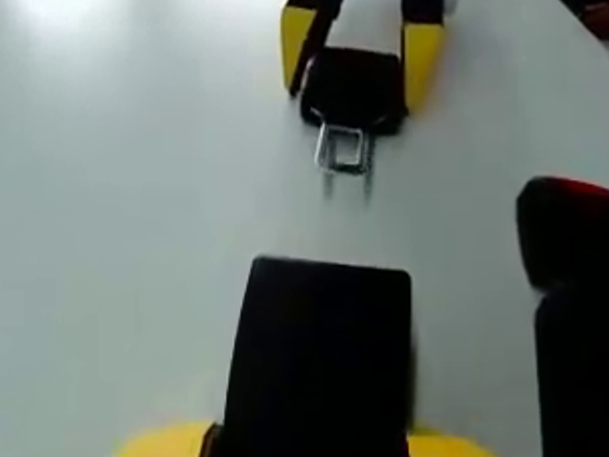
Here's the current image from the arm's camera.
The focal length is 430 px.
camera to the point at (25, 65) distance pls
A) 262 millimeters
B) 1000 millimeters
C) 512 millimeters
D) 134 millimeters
A)
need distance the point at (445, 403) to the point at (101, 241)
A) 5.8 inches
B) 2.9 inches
A)
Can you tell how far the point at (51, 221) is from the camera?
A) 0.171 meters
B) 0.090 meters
A)
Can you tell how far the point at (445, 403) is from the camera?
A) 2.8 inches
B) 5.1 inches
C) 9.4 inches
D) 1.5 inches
B)
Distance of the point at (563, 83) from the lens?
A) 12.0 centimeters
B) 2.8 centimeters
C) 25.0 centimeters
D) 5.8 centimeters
C)
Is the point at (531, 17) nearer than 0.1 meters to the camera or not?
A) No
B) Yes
A)
